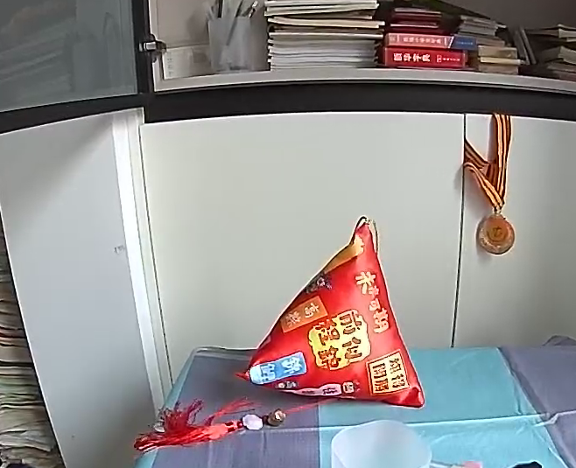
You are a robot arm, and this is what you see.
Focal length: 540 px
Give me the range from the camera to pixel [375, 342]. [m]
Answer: 0.559 metres
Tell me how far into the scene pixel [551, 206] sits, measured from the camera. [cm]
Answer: 84.7 centimetres
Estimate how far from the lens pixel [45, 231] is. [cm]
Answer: 83.7 centimetres
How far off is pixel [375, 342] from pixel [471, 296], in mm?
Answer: 408 millimetres
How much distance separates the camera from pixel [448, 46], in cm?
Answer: 81.1 centimetres
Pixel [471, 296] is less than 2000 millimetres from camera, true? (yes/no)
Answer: Yes
